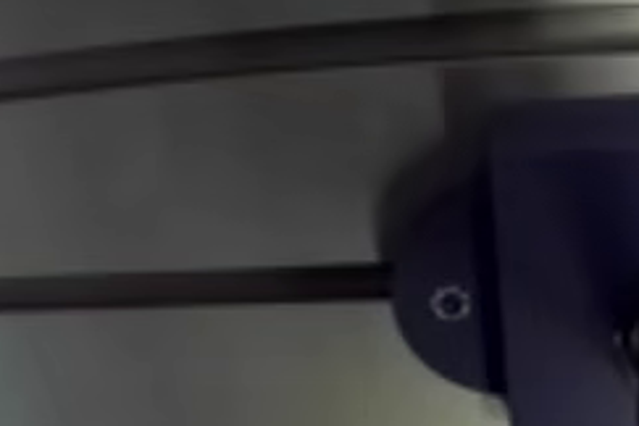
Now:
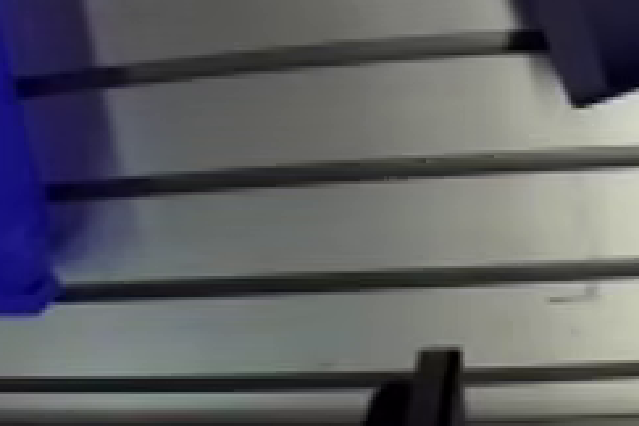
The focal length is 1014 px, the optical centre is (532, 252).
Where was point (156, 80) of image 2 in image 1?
out of view
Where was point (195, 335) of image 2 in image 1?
out of view
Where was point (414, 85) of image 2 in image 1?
out of view
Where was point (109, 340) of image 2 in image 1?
out of view
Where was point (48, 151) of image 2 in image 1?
out of view
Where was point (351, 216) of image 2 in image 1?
out of view
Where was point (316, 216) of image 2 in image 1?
out of view
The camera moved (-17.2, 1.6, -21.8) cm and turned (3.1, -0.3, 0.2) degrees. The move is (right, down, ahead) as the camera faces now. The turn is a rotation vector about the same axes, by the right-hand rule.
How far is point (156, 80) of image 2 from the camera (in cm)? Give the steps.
Match in image 1: out of view, so can't triangulate
Depth by eye ≈ 39.9 cm
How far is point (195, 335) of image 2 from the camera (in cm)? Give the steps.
Match in image 1: out of view, so can't triangulate
Depth by eye ≈ 44.4 cm
